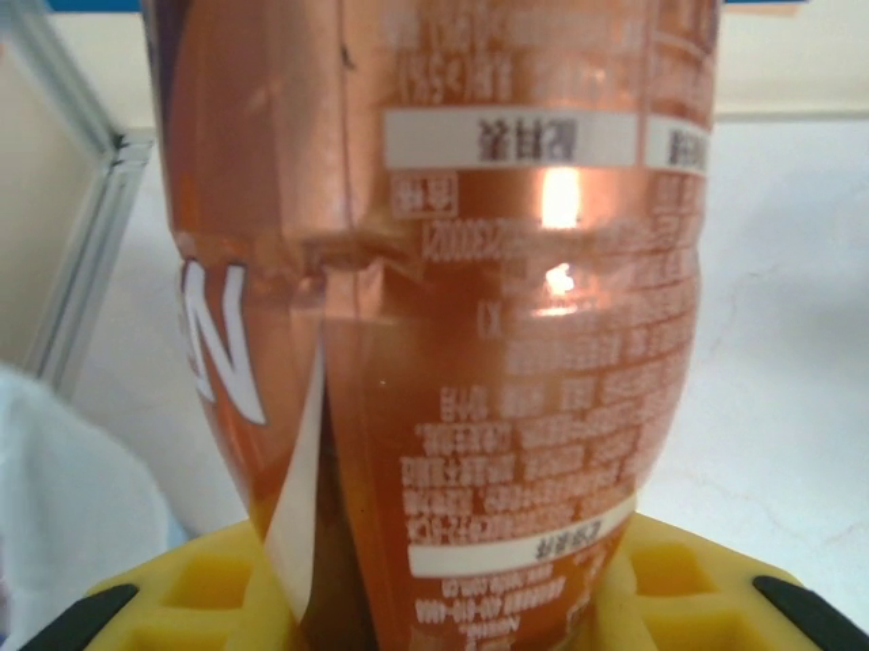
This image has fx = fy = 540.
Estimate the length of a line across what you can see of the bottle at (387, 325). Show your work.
Real span ~ 6.0 cm
Edges: (182, 325), (693, 325)
Span in the image = 693 - 182 = 511 px
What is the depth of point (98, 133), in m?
0.637
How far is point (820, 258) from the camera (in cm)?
55.4
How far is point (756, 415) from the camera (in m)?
0.465
